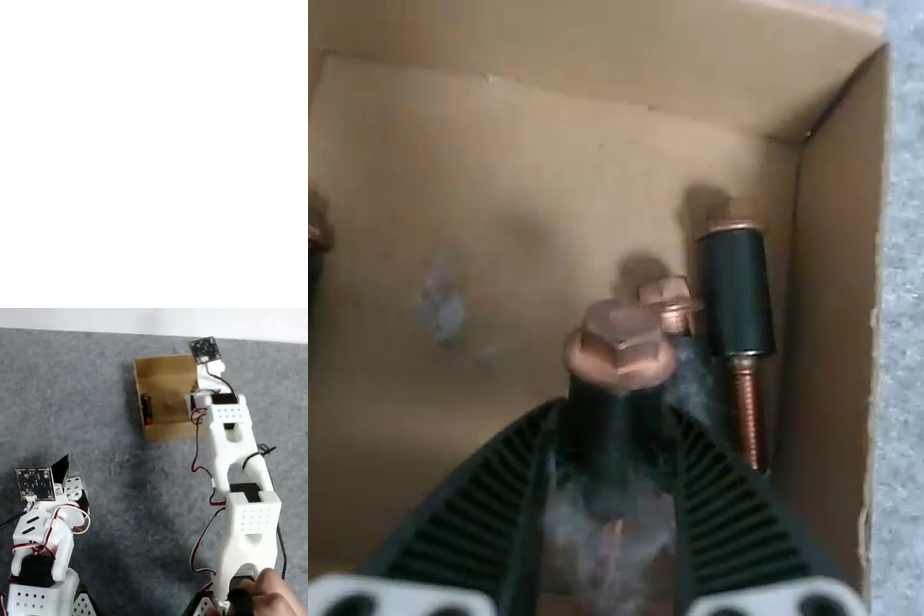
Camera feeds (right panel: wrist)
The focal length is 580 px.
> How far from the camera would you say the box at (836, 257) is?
approx. 15.8 cm
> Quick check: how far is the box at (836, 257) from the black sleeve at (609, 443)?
approx. 8.9 cm
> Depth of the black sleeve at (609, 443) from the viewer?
approx. 10.9 cm
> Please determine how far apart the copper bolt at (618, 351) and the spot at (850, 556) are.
approx. 7.3 cm
